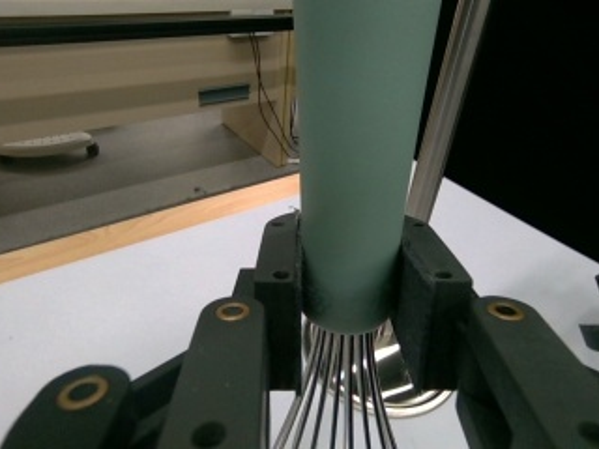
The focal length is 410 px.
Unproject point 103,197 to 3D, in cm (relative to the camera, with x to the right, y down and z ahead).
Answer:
(-82.7, -11.5, 171.7)

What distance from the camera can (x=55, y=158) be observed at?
1968 millimetres

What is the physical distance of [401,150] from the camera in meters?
0.077

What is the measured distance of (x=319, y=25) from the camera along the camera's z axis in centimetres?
6.6

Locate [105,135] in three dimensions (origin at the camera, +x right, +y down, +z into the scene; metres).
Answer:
(-1.057, -0.486, 2.216)

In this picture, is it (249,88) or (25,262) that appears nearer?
(25,262)

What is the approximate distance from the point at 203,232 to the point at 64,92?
1.144m

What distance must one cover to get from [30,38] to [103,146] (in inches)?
49.15

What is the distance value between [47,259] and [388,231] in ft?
1.636

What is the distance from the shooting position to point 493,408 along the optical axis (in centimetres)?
7.0

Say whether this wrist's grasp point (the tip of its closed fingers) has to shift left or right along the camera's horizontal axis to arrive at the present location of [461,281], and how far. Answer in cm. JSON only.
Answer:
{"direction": "right", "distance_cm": 2.1}

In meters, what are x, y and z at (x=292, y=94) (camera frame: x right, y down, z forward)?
(-0.029, -0.581, 1.815)

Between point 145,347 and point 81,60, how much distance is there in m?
1.277

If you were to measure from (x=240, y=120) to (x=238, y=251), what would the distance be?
72.27 inches

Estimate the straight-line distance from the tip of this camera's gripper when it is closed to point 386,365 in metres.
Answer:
0.282

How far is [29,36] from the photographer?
918 millimetres

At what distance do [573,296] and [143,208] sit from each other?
5.055ft

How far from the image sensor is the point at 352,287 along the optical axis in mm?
91

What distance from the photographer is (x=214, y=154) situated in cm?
211.3

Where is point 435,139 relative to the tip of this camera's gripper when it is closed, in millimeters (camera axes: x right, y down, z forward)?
(76, -62, 145)

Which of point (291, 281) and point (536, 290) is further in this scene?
point (536, 290)

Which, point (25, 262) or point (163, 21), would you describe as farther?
point (163, 21)

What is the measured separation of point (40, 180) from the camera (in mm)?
1793

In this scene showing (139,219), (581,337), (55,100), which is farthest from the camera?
(55,100)

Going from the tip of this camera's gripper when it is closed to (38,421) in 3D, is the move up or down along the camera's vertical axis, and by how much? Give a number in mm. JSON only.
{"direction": "down", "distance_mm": 18}

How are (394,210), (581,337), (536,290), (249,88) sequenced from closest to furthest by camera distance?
(394,210)
(581,337)
(536,290)
(249,88)

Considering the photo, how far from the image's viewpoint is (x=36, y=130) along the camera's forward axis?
1.353 m
